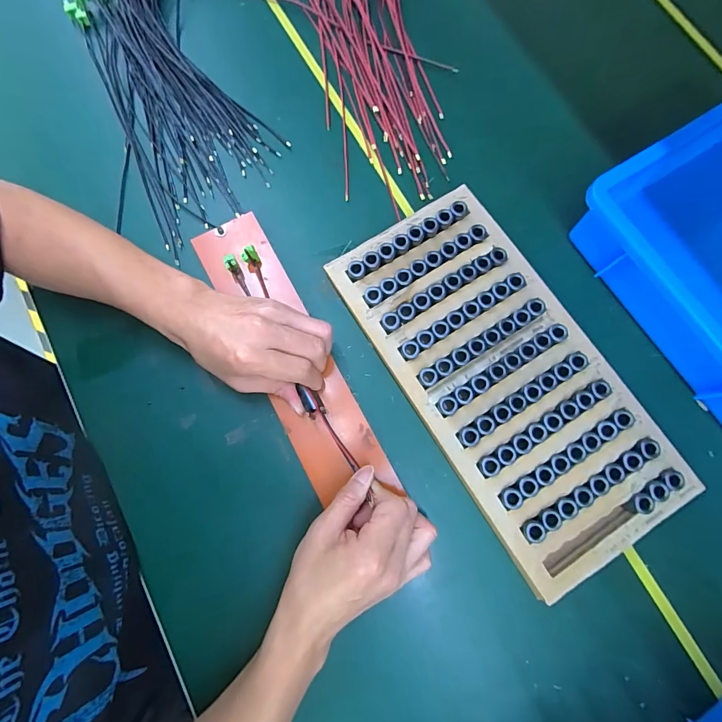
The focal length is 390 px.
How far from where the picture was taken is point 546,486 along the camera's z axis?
1.099 ft

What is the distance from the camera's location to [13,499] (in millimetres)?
237

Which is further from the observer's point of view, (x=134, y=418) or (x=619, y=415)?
(x=134, y=418)

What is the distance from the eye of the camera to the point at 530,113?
43.3cm

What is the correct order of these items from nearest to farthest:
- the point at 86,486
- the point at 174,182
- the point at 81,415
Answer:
the point at 86,486, the point at 81,415, the point at 174,182

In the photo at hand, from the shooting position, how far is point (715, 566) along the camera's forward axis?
0.35 metres

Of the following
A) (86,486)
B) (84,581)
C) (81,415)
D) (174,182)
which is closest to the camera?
(84,581)

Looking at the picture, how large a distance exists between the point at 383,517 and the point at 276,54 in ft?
1.73

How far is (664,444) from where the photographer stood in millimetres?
348

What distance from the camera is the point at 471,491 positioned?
343 mm

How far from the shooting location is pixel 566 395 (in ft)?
1.16

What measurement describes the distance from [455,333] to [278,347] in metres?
0.17

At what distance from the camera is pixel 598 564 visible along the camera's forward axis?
326mm

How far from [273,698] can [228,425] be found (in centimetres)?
21.3

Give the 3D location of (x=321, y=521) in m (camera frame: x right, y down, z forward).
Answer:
(-0.032, 0.129, 0.312)

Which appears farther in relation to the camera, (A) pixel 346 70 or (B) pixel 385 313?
(A) pixel 346 70

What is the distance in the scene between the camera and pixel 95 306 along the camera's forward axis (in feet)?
1.23

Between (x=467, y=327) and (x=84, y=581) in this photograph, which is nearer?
(x=84, y=581)

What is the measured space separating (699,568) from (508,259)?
1.090 ft

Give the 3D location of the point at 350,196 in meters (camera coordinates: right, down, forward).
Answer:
(-0.011, -0.181, 0.426)

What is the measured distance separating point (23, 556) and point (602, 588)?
0.44 meters

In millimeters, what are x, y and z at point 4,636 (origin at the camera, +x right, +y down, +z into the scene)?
(-184, 143, 200)

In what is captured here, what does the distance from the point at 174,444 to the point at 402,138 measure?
0.41 m
